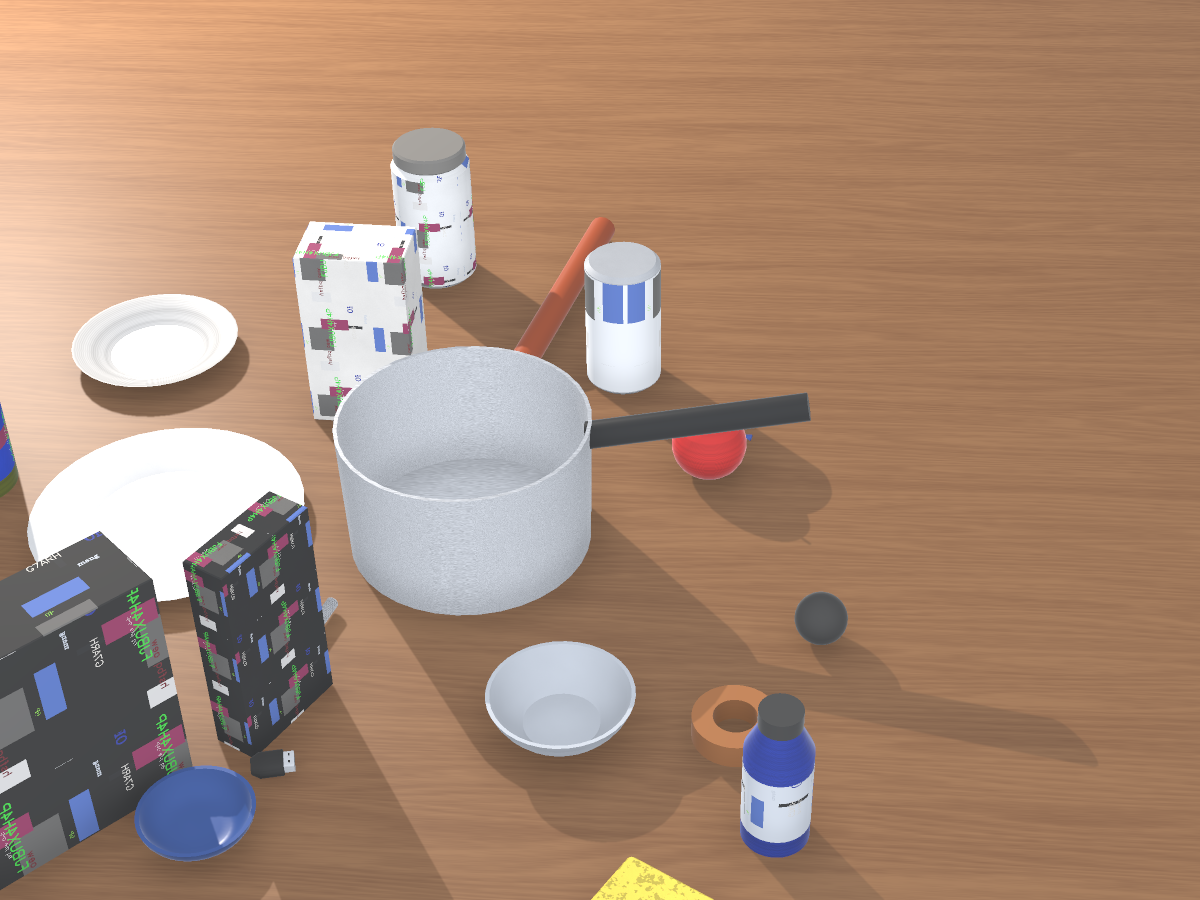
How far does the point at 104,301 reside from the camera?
1831 millimetres

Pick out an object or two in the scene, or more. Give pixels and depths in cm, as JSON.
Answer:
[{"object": "plate", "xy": [160, 497], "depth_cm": 158.8}]

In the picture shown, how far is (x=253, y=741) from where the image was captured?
1350mm

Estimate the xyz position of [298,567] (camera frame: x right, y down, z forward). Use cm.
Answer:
(-20.9, 8.1, 132.7)

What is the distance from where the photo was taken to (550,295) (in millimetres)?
1781

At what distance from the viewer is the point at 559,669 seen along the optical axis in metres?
1.403

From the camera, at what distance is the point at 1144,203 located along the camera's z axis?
1.940m

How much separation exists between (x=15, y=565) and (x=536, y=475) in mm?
425

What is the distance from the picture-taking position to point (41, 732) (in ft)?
4.035

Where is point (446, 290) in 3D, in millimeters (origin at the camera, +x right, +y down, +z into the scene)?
(-147, -153, 1835)

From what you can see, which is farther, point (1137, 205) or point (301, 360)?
point (1137, 205)

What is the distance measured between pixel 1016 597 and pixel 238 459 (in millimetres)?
649

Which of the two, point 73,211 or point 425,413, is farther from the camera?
point 73,211

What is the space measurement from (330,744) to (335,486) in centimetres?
29.5

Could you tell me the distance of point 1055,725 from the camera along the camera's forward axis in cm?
137.1

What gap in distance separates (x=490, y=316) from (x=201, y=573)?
1.952ft

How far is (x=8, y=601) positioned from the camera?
1.220m

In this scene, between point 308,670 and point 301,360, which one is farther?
point 301,360
